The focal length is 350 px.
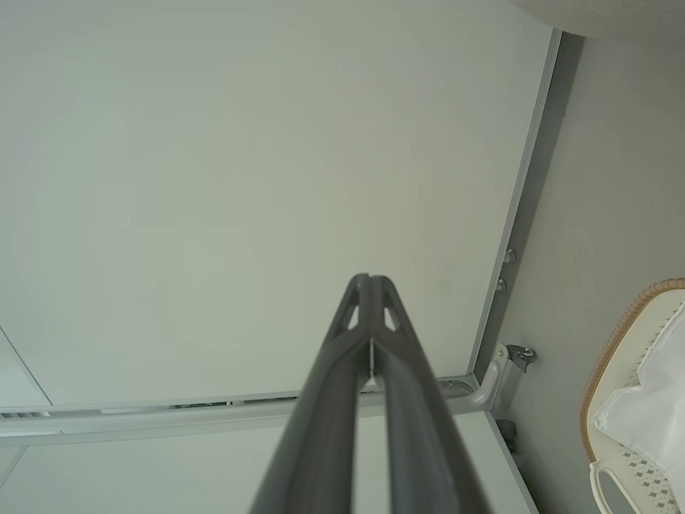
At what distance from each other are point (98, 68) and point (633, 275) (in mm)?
917

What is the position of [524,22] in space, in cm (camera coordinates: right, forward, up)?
(30.6, 56.0, 39.4)

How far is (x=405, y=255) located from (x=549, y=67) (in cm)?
44.8

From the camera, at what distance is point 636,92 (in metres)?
0.497

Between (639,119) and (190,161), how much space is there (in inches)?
29.51

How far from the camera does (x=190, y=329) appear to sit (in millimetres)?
850

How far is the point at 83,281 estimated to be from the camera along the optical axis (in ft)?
2.494

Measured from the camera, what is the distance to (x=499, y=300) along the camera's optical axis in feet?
3.104

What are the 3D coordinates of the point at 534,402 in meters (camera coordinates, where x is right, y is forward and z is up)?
(0.452, 0.797, -0.343)

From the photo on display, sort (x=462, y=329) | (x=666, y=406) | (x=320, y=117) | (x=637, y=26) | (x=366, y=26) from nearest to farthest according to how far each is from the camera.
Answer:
1. (x=637, y=26)
2. (x=666, y=406)
3. (x=366, y=26)
4. (x=320, y=117)
5. (x=462, y=329)

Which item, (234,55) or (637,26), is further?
(234,55)

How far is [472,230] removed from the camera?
0.762 metres

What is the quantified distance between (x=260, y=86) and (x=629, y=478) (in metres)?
0.783

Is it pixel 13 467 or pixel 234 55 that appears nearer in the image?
pixel 234 55

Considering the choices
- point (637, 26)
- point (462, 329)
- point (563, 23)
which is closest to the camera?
point (637, 26)

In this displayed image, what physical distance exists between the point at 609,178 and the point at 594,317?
24.6cm

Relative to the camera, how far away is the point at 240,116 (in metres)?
0.624

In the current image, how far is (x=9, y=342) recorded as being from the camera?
0.798 m

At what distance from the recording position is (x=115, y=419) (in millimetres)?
864

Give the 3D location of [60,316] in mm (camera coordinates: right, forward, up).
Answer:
(-636, 801, -134)

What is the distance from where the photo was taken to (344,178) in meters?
0.690

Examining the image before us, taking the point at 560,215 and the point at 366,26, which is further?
the point at 560,215

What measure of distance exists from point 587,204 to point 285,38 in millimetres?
601
